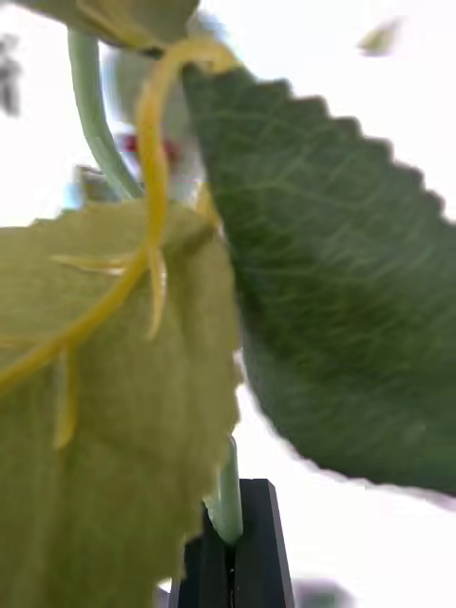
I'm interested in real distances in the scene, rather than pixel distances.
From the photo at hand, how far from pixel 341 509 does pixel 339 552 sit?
3.7cm

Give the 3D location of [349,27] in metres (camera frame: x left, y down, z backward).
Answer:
(-0.101, -0.223, -0.295)

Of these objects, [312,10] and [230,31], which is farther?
[230,31]

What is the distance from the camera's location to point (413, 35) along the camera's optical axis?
272 millimetres

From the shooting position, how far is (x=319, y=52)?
1.007 feet

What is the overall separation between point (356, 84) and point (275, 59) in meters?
0.079

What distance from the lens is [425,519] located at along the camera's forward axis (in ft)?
0.911

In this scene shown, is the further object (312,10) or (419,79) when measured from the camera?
(312,10)

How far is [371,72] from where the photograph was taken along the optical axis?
28.8cm

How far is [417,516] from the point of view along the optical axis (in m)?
0.280

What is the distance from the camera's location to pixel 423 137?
0.268 metres

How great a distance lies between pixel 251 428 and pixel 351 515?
10.7 centimetres

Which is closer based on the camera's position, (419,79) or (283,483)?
(419,79)

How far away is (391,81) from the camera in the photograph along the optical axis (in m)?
0.281

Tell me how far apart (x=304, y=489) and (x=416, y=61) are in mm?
352

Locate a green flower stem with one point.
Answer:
(225,503)

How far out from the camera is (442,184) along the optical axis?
26.2 centimetres

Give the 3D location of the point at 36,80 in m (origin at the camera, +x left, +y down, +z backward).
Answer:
(0.247, -0.298, -0.488)
